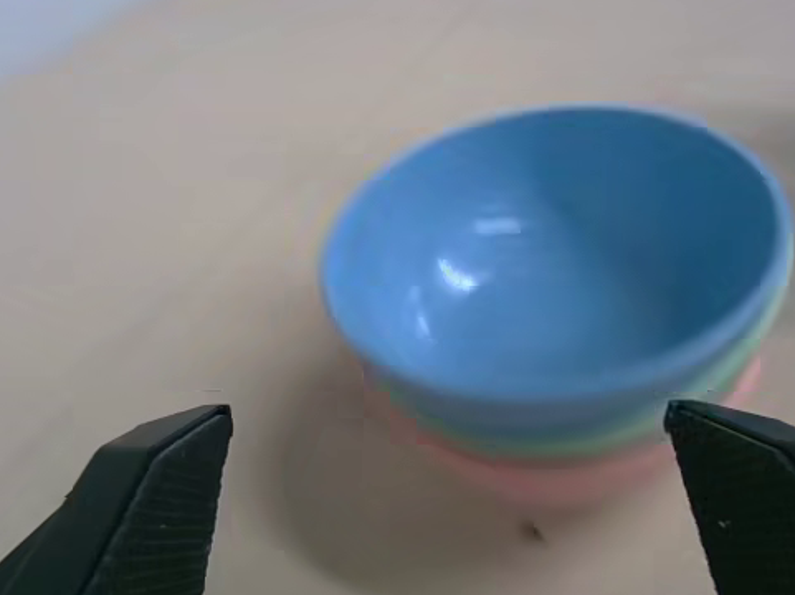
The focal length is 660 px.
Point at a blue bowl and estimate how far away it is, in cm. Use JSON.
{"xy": [546, 266], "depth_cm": 25.7}
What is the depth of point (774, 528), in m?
0.075
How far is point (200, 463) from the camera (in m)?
0.089
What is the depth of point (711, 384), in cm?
18.6
